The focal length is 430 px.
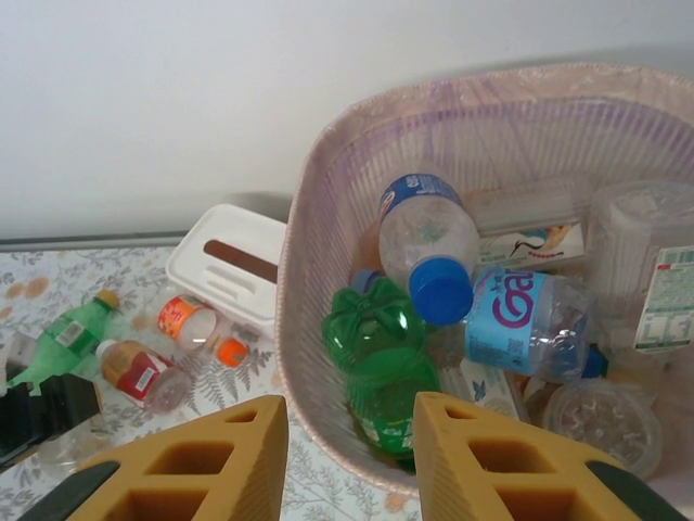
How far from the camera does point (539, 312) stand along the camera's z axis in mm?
244

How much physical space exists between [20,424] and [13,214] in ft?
1.547

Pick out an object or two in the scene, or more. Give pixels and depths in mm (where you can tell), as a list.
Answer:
- green bottle (380, 347): 240 mm
- blue-capped clear bottle (428, 244)

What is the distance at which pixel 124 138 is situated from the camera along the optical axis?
1.778 ft

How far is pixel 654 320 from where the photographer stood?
24.2 cm

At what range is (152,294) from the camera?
0.620 metres

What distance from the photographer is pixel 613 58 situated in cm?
40.1

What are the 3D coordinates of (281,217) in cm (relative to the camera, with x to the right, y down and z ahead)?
(-10.3, -6.5, 65.8)

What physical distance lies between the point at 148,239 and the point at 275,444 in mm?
695

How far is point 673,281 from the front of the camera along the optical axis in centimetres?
22.9

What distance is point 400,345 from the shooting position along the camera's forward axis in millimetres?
241

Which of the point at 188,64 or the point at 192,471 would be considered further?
the point at 188,64

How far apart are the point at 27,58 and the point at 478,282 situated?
517 millimetres

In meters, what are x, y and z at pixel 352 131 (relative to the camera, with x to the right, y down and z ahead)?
(0.003, -0.086, 0.288)

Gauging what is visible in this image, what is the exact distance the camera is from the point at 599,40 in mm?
385

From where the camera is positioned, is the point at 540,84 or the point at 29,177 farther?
the point at 29,177

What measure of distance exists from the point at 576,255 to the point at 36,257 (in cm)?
80.3

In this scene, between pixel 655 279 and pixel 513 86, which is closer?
pixel 655 279
